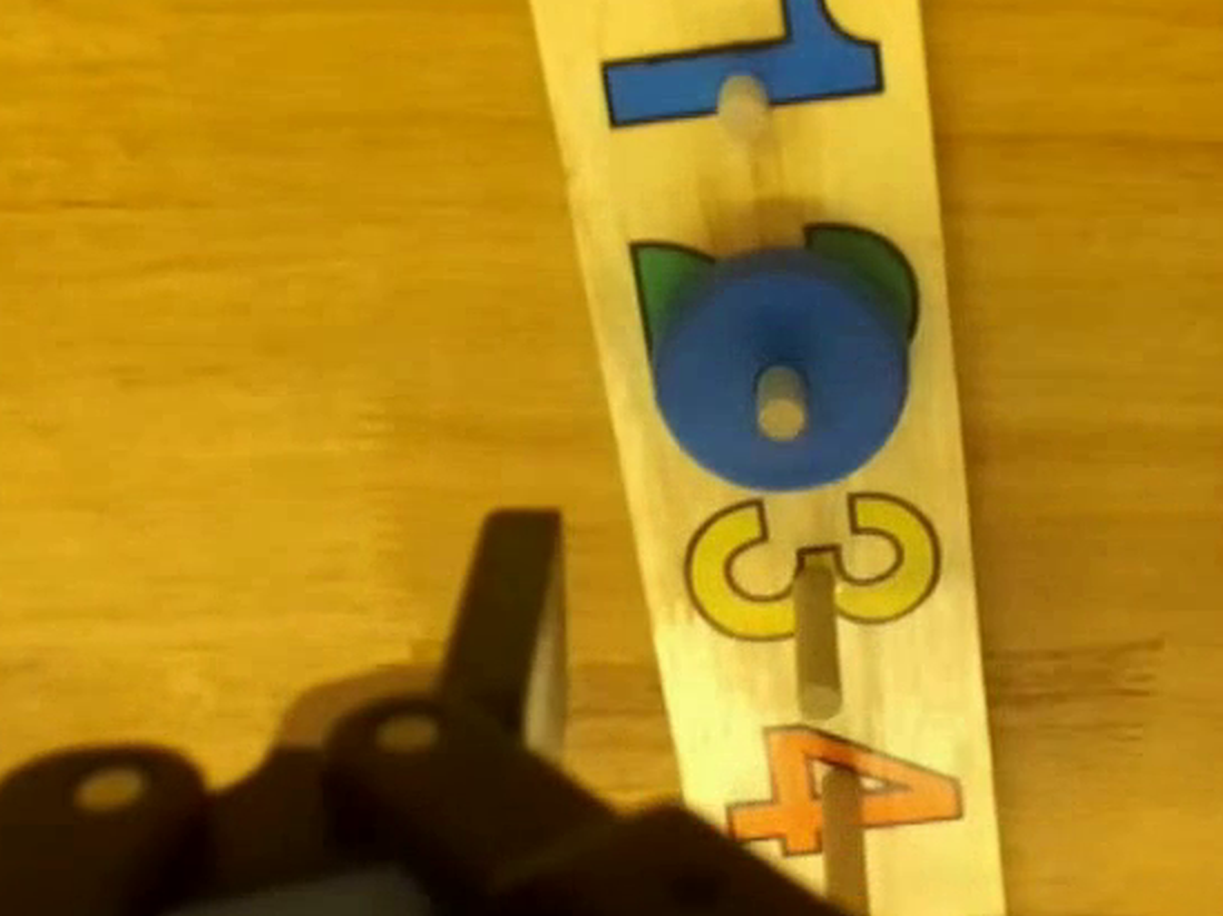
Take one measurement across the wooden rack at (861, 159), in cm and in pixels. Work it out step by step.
Physical span ≈ 5.5 cm
Opposite edges: (617, 451), (959, 402)
Span in pixels = √((959 − 617)² + (451 − 402)²) = 345 px
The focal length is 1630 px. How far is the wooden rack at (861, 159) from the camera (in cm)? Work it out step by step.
Depth = focal length × physical span / span in pixels = 1630 × 5.5 / 345 = 26.0 cm
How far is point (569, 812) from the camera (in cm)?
10.2
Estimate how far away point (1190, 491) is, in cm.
27.0
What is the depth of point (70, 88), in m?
0.244
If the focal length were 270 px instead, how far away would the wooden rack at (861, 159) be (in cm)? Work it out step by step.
Depth = focal length × physical span / span in pixels = 270 × 5.5 / 345 = 4.3 cm
